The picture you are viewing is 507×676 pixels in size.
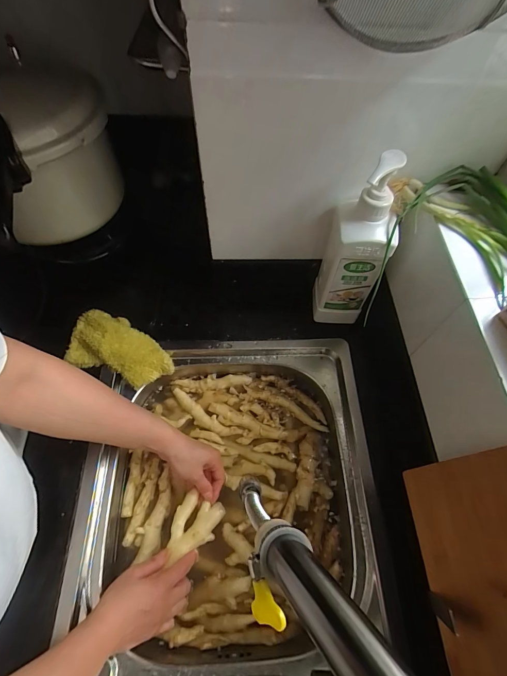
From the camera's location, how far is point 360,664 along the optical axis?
0.121 m

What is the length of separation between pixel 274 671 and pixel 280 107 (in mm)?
648

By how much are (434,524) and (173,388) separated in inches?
17.10

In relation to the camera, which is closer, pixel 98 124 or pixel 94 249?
pixel 98 124

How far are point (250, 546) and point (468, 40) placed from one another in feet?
2.107

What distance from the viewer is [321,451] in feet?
1.787

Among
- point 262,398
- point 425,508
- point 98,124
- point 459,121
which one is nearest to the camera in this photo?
point 425,508

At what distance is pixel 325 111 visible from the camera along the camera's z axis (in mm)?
375

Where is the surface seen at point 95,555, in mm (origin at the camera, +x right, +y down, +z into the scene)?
(-208, 288, 432)

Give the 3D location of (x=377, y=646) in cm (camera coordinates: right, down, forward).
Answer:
(4.8, 11.8, 12.2)

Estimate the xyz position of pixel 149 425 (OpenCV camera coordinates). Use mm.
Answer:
(-138, 117, 439)

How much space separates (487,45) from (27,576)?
0.748 metres

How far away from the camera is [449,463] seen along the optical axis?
0.325 meters

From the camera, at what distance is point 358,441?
0.531 meters

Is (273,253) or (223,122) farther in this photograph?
(273,253)

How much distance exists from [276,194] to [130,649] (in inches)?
23.50

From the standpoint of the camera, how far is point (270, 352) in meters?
0.576

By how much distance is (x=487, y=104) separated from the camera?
1.230ft

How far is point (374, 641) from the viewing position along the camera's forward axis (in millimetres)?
123

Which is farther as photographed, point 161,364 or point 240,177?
point 161,364

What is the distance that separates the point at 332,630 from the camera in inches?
5.20

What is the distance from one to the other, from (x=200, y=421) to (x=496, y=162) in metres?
0.567

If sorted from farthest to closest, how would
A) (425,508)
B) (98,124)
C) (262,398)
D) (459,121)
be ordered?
(262,398) > (98,124) > (459,121) > (425,508)
